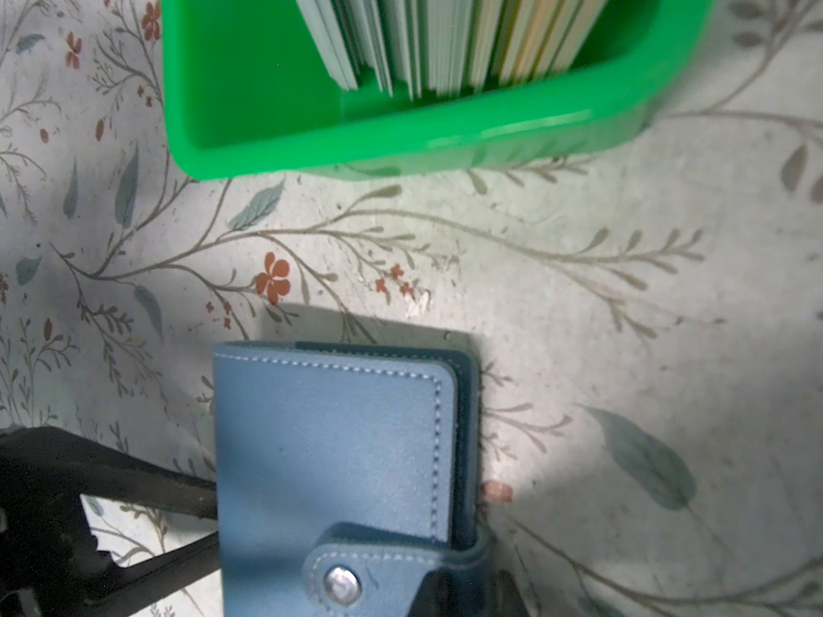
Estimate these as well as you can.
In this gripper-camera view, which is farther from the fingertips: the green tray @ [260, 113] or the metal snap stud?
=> The green tray.
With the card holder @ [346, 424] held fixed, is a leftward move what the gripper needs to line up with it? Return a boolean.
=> True
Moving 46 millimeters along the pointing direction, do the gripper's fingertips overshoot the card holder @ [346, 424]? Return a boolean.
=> True
